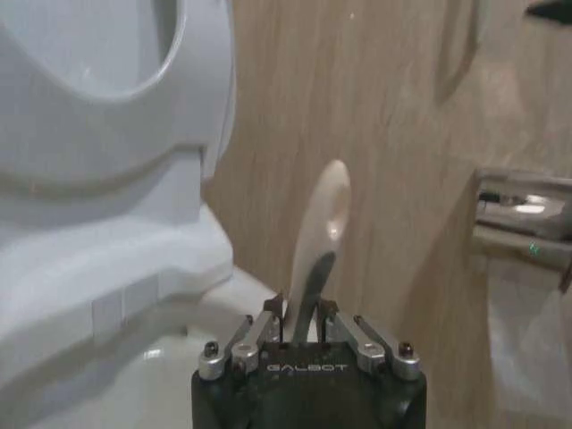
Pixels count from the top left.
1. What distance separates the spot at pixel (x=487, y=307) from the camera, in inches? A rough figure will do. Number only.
22
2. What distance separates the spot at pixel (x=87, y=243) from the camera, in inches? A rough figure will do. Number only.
12
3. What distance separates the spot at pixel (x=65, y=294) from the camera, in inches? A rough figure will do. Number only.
10
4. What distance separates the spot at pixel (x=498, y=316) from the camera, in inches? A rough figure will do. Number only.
21
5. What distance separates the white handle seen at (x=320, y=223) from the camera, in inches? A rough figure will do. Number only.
7
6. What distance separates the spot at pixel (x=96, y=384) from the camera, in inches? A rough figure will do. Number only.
12
